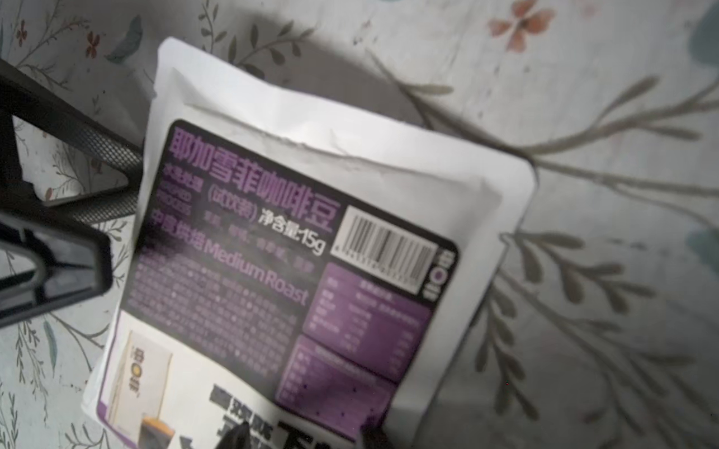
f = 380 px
> I need the actual distance from the point at (310, 219) to the point at (103, 387), not the on-screen one. Report lengths in m.
0.091
> Which is the closer of the two, the point at (403, 264) or the point at (103, 387)?
point at (403, 264)
> So is the point at (488, 361) further from the camera than 0.04 m, would you say? Answer yes or no.
Yes.
> Looking at this photo, what's the depth of the point at (592, 247)? Report lengths in m.
0.078
> Distance of the point at (387, 4) from the lens? Report lengths in m.
0.097
> please estimate depth for the point at (310, 219)
Report lengths in m.
0.091
> how about the point at (575, 130), is it farther than 0.12 m from the camera
Answer yes or no.
No.
